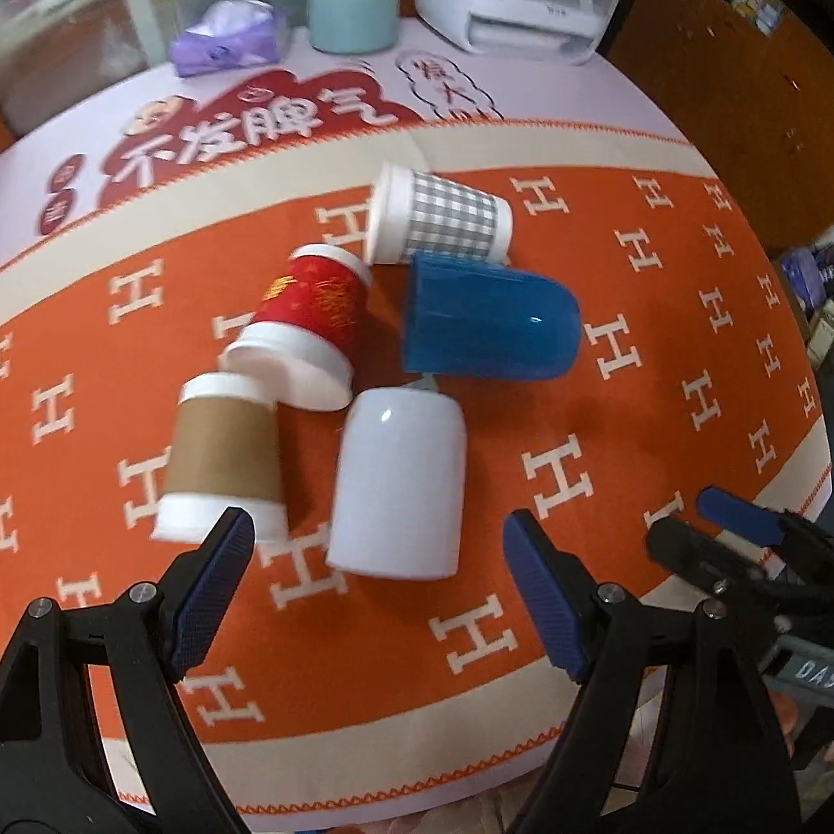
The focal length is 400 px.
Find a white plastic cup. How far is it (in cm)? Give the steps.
Pixel: (398, 496)
Edges: (390, 577), (409, 388)
Size in pixels = sqrt((409 - 390)^2 + (577 - 388)^2) = 190 px
Physical size ≈ 9.3 cm
Depth = focal length * physical size / size in pixels = 400 * 9.3 / 190 = 19.6 cm
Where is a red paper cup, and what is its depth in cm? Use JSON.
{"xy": [295, 346], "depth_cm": 18.4}
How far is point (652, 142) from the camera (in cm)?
35.9
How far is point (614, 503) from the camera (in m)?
0.24
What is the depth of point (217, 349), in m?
0.25
